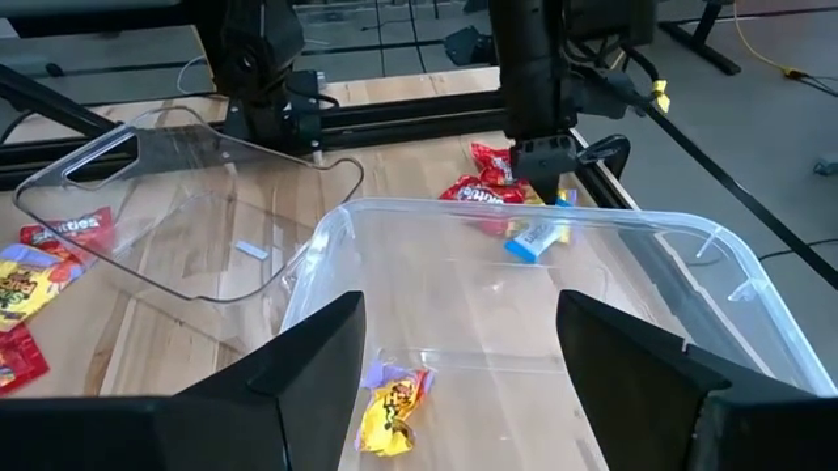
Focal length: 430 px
Q1. Would a move to the left bring the gripper in line with the red packet at (24, 366)? Reply YES or NO.
A1. YES

Q2. depth of the red packet at (24, 366)
A2. From where the picture was taken, the red packet at (24, 366) is about 34.6 cm away.

